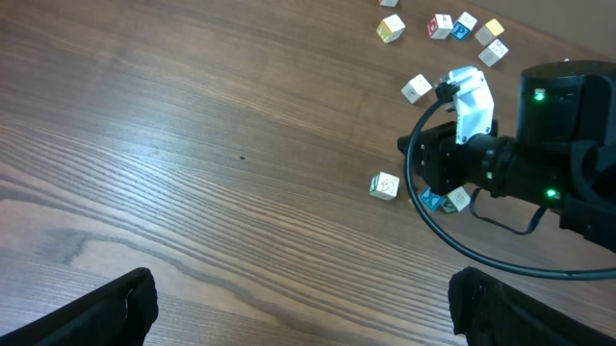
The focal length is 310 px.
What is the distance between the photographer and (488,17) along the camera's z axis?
611 millimetres

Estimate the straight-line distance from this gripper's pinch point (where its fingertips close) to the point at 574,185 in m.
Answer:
0.25

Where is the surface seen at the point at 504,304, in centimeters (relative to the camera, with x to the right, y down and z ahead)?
(4.6, 3.1, 7.3)

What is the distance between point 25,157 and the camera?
0.39m

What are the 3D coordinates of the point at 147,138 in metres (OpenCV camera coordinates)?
(-0.221, -0.048, 0.427)

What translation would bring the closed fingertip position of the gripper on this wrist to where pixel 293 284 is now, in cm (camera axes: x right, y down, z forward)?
(-2.0, 11.1, 31.5)

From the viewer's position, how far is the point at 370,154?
1.581 feet

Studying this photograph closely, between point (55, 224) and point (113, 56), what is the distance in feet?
0.80

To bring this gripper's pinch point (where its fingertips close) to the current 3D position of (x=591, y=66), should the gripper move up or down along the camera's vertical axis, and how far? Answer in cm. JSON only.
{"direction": "up", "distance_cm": 11.2}

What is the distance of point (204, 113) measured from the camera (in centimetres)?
45.1

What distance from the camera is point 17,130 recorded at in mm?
400

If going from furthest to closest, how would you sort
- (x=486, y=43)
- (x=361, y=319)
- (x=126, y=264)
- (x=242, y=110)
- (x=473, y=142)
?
(x=486, y=43)
(x=242, y=110)
(x=361, y=319)
(x=126, y=264)
(x=473, y=142)

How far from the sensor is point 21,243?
367 millimetres

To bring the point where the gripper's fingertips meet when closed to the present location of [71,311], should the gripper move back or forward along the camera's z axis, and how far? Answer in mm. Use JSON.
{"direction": "back", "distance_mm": 30}

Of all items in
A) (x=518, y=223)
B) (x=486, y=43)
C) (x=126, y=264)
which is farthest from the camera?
(x=486, y=43)

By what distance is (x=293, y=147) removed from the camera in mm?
462

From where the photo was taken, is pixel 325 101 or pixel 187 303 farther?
pixel 325 101

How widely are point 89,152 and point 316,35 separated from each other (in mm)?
382

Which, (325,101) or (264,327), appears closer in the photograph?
(264,327)

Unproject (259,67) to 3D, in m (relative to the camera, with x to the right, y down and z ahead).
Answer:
(-0.078, -0.166, 0.488)

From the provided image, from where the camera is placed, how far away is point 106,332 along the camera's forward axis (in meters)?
0.07

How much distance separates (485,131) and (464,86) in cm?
5.7

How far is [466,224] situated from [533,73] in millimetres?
292

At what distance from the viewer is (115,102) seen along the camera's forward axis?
1.418ft

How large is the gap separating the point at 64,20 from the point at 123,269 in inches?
14.65

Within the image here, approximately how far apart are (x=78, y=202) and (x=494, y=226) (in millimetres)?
591

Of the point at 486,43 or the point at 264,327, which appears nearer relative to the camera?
the point at 264,327
